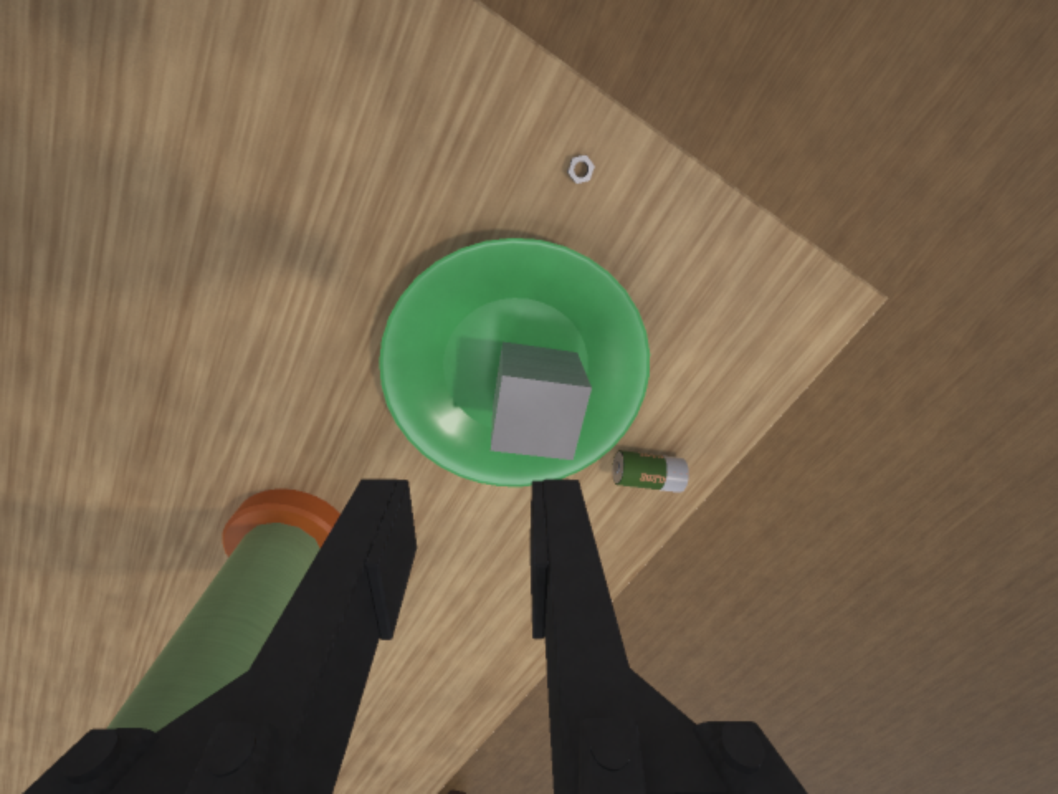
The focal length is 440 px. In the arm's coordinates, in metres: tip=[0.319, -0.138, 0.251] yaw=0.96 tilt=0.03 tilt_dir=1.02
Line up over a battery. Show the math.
Battery: at (650, 472)
Going straight down, the gripper lands at: (492, 299)
Offset right in the picture ~ 0.112 m
Offset up in the picture ~ -0.120 m
Picture right, in the arm's axes = (cos(yaw), sin(yaw)) = (cos(0.96), sin(0.96)) = (0.574, 0.819)
Picture up, in the arm's axes = (-sin(yaw), cos(yaw)) = (-0.819, 0.574)
Move = offset right * picture right + offset up * picture up = 0.112 * (0.574, 0.819) + (-0.120) * (-0.819, 0.574) = (0.163, 0.023) m
Goal = tip + move = (0.319, -0.138) + (0.163, 0.023) = (0.482, -0.115) m
Length of the move = sqrt(0.163**2 + 0.023**2) = 0.165 m
Lined up before moving (within 0.02 m)? 0.165 >= 0.02, so no
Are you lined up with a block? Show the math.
Block: at (539, 401)
Going straight down, the gripper lands at: (492, 299)
Offset right in the picture ~ 0.027 m
Offset up in the picture ~ -0.044 m
Picture right, in the arm's axes = (cos(yaw), sin(yaw)) = (cos(0.96), sin(0.96)) = (0.574, 0.819)
Picture up, in the arm's axes = (-sin(yaw), cos(yaw)) = (-0.819, 0.574)
Move = offset right * picture right + offset up * picture up = 0.027 * (0.574, 0.819) + (-0.044) * (-0.819, 0.574) = (0.052, -0.003) m
Goal = tip + move = (0.319, -0.138) + (0.052, -0.003) = (0.371, -0.141) m
Length of the move = sqrt(0.052**2 + (-0.003)**2) = 0.052 m
Lined up (within 0.02 m)? 0.052 >= 0.02, so no
